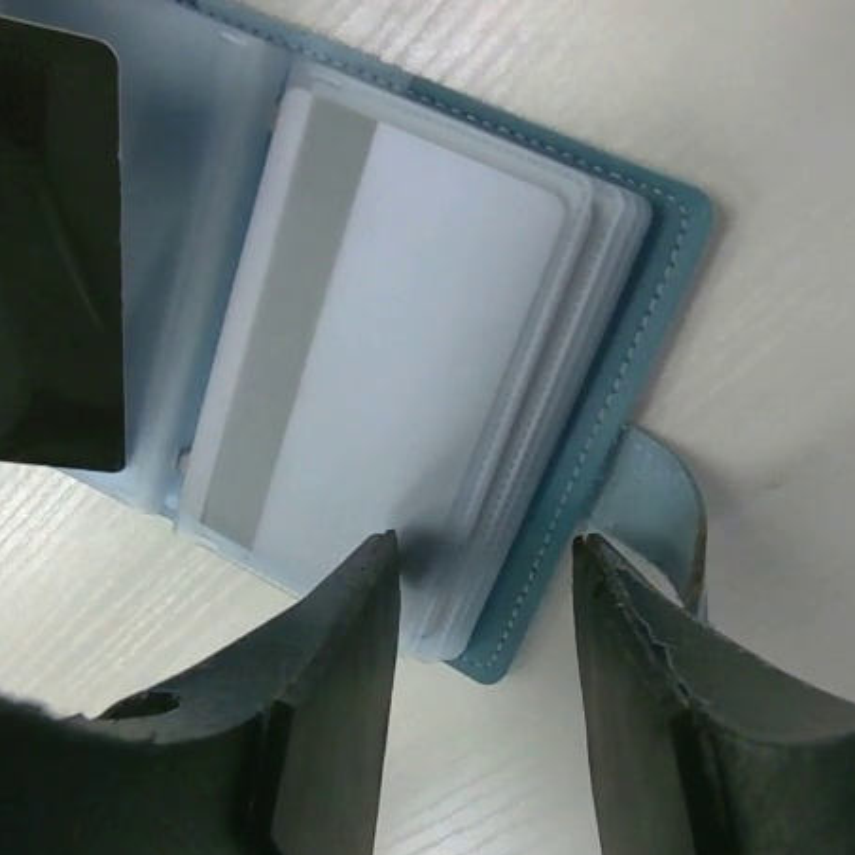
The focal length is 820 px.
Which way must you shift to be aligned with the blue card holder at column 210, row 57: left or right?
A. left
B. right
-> A
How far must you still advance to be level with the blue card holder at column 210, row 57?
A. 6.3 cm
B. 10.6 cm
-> A
